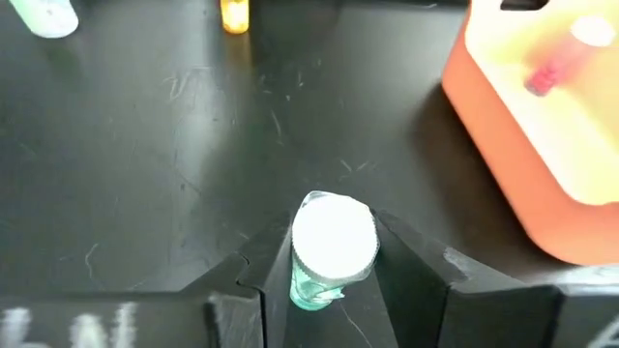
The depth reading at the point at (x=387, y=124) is 0.23 metres.
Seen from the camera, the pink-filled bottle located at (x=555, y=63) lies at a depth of 0.25 metres.
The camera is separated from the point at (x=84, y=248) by 0.16 metres.
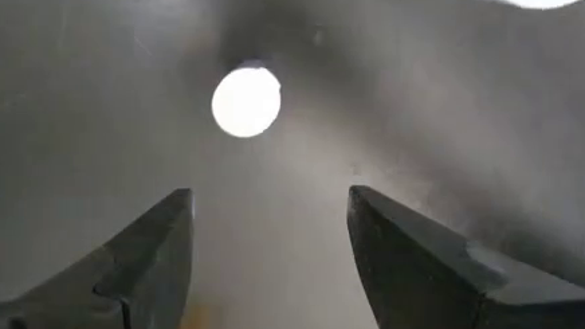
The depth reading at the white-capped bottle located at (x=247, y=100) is 0.18 metres.
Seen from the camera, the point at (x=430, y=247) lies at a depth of 0.08 metres.
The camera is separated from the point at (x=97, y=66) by 0.23 metres.
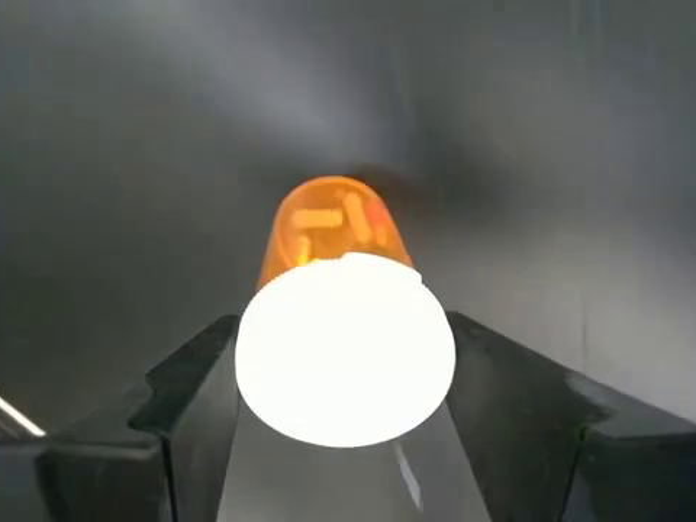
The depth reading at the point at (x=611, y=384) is 0.20 metres.
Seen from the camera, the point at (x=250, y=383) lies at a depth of 0.09 metres.
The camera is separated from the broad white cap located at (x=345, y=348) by 0.09 metres.
